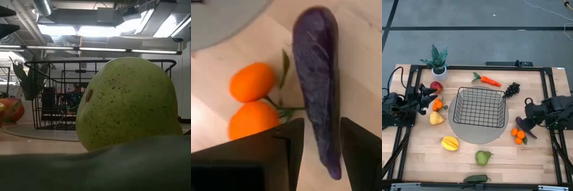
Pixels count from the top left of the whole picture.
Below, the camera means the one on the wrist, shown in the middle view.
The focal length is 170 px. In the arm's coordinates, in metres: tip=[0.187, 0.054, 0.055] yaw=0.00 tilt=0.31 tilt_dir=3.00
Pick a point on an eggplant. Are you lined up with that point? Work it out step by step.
Eggplant: at (319, 79)
Spot straight below the gripper: (328, 110)
Gap right in the picture ≈ -0.007 m
Gap up in the picture ≈ 0.024 m
Picture right, in the arm's axes = (cos(yaw), sin(yaw)) = (cos(0.00), sin(0.00)) = (1.000, 0.000)
Picture up, in the arm's axes = (-sin(yaw), cos(yaw)) = (0.000, 1.000)
Move = gap right * picture right + gap up * picture up = -0.007 * (1.000, 0.000) + 0.024 * (0.000, 1.000) = (-0.007, 0.024) m
New position = tip + move = (0.187, 0.054) + (-0.007, 0.024) = (0.180, 0.078) m
Length of the move = sqrt((-0.007)^2 + 0.024^2) = 0.025 m
Lined up (within 0.02 m)? 0.025 >= 0.02, so no
